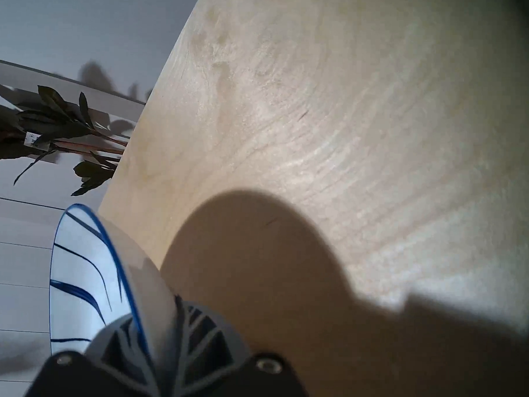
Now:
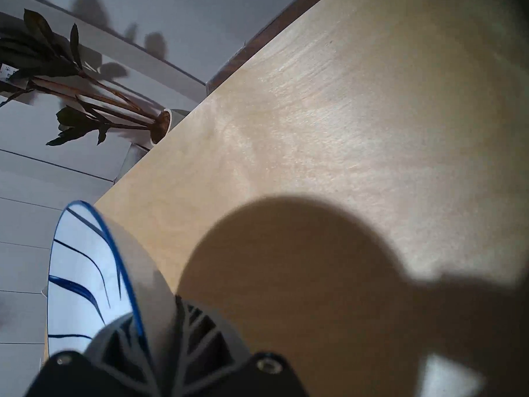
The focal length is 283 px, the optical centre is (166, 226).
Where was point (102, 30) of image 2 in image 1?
[107, 93]
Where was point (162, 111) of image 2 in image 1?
hidden
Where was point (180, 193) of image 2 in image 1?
[117, 209]
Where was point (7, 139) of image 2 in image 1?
[41, 195]
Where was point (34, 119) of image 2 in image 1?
[58, 175]
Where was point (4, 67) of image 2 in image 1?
[28, 134]
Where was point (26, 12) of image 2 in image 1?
[40, 87]
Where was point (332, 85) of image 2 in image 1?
[162, 123]
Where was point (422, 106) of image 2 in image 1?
[184, 123]
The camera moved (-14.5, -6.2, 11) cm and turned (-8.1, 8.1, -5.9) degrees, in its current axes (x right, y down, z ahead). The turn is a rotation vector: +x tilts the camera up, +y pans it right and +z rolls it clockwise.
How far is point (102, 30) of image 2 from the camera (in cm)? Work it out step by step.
Match in image 1: (107, 93)
Lens distortion: too large to triangulate
Depth by eye ≈ 130.3 cm
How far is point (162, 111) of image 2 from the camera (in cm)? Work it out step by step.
Match in image 1: hidden, so can't triangulate
Depth by eye ≈ 156.5 cm
